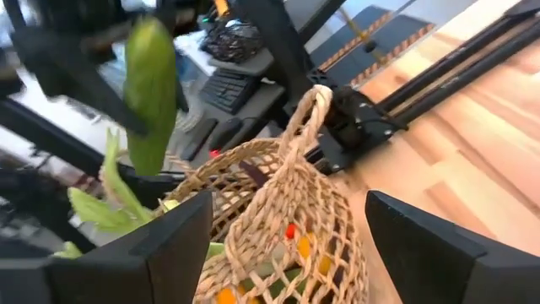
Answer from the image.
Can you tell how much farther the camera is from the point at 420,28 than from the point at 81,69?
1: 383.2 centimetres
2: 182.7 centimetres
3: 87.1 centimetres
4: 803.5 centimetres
2

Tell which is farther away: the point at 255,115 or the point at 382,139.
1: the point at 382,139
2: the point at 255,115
2

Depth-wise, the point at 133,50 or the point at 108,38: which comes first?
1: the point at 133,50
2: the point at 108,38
1

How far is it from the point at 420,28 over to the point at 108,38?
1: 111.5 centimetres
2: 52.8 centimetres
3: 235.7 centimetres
3

